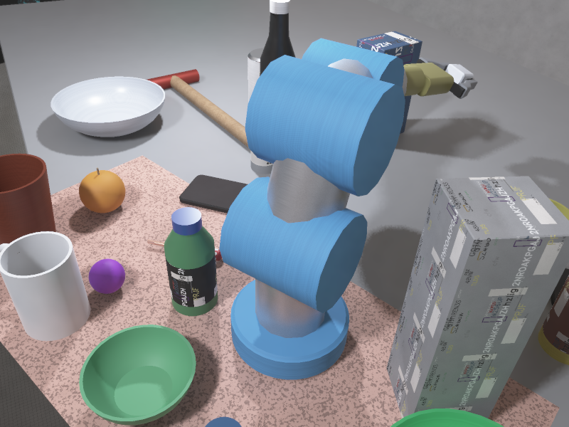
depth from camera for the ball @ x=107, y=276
55.4 centimetres

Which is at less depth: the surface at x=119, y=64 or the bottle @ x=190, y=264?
the bottle @ x=190, y=264

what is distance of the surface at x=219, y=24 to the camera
140.4 centimetres

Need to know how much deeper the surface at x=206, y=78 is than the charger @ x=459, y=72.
33.0 centimetres

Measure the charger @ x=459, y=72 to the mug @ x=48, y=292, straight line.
64.0 centimetres

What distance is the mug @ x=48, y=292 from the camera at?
48.5 centimetres

